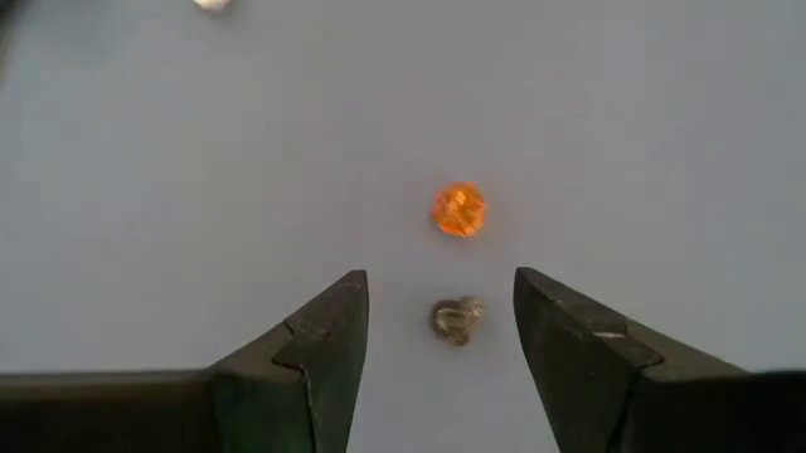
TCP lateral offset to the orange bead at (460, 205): Right by 17 millimetres
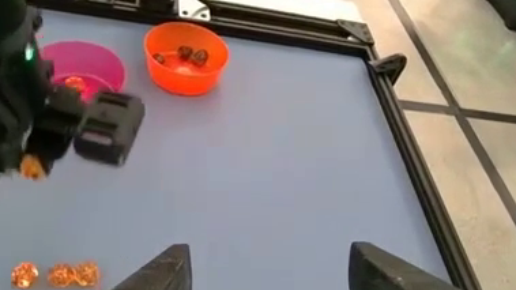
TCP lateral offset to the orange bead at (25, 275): Left by 192 millimetres
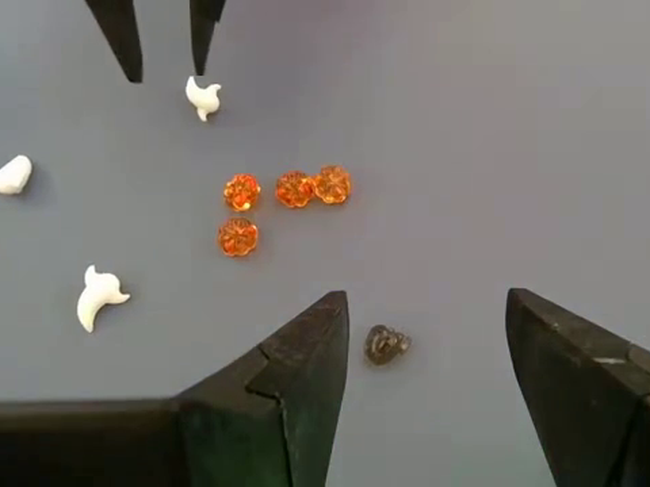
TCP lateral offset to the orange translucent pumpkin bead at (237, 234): Left by 95 millimetres
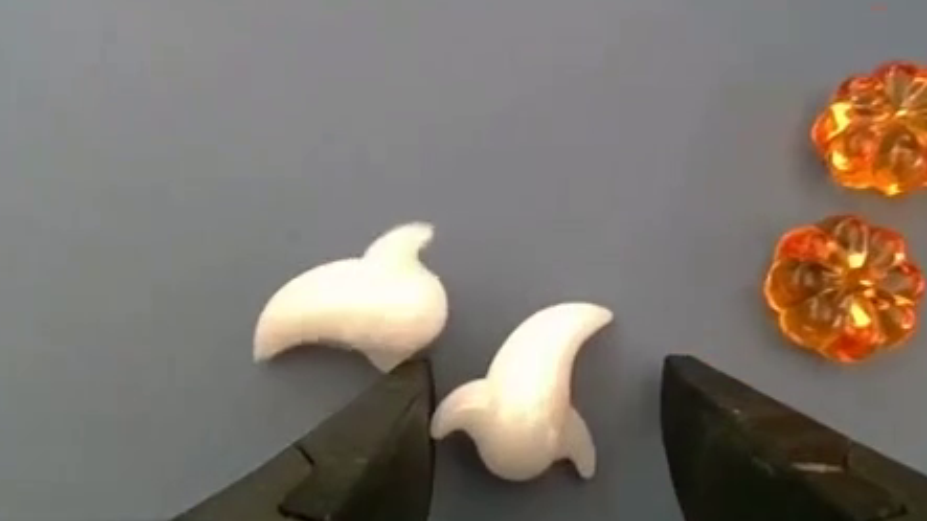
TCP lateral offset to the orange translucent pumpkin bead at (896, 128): Right by 57 millimetres
